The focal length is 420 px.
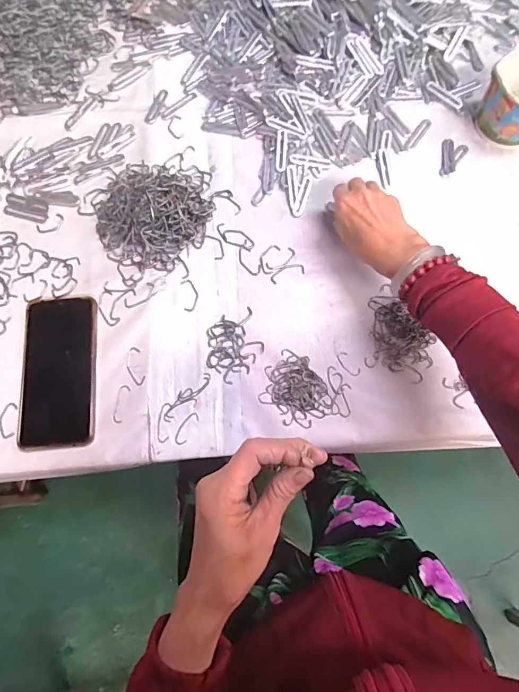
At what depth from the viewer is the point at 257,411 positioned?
0.463m

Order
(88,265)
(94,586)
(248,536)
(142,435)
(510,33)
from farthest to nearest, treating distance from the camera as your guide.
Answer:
1. (94,586)
2. (510,33)
3. (88,265)
4. (142,435)
5. (248,536)

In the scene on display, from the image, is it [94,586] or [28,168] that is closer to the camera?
[28,168]

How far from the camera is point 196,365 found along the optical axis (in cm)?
47.8

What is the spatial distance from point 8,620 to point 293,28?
1492 millimetres

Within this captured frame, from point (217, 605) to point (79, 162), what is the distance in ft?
1.750

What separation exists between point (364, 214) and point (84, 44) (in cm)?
49.5

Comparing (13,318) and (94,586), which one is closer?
(13,318)

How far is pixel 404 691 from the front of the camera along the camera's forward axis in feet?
0.794

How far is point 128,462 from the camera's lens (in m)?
0.451

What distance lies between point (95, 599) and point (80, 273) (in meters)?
1.031

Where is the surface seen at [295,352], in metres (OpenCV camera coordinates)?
(0.041, 0.007, 0.482)

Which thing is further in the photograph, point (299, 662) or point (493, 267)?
point (493, 267)

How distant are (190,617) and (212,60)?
666mm

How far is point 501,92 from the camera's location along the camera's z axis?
1.689 ft

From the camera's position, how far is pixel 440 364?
1.583 feet

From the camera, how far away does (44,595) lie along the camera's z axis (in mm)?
1141

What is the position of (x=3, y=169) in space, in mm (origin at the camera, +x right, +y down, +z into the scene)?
(-324, -224, 533)

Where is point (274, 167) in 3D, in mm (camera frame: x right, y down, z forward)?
(20, -233, 549)

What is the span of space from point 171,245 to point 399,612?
17.96 inches

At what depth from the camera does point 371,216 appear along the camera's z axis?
0.437 metres

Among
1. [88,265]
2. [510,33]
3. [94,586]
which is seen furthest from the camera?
[94,586]

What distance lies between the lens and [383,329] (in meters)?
0.491
